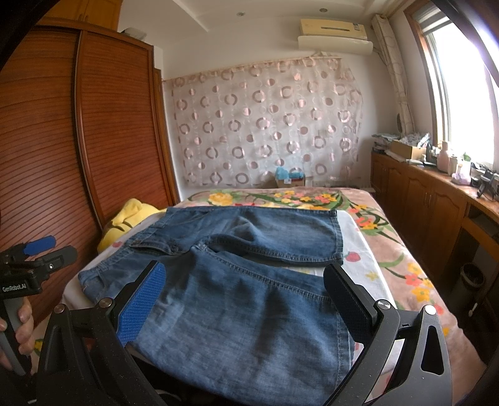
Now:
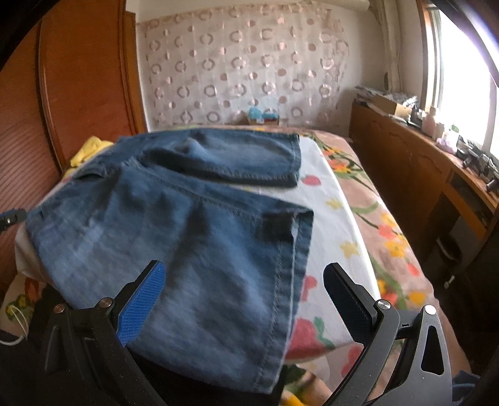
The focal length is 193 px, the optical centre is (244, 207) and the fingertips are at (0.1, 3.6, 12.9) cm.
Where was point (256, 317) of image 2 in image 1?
[329, 364]
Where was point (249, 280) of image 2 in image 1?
[321, 341]
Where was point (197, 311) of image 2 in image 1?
[288, 367]
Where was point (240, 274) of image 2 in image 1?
[315, 338]
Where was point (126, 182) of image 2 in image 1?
[203, 268]
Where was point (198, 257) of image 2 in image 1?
[284, 330]
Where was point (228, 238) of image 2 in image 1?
[302, 313]
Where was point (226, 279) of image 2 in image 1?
[306, 342]
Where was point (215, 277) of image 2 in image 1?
[298, 342]
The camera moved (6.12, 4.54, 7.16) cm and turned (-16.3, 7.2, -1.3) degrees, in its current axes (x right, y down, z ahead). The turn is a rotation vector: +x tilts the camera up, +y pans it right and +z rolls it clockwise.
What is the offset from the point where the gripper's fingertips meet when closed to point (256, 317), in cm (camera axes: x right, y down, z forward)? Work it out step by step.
In image 1: (329, 364)
Lens distortion: too large to triangulate
Depth by eye: about 13.2 cm
Right of the camera: about 1.0 cm
Down from the camera: about 8.5 cm
Offset = (right, down, depth) - fingertips = (1.0, 8.5, 13.2) - (0.1, 3.6, 12.9) = (0.9, 4.9, 0.3) cm
Between the fingers? no
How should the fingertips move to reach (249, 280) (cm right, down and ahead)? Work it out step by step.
In image 1: (321, 341)
Lens distortion: too large to triangulate
Depth by eye: about 15.7 cm
Right of the camera: about 0.4 cm
Down from the camera: about 6.3 cm
Offset = (right, down, depth) - fingertips = (0.4, 6.3, 15.7) - (0.1, 3.6, 12.9) = (0.3, 2.7, 2.8) cm
Between the fingers? no
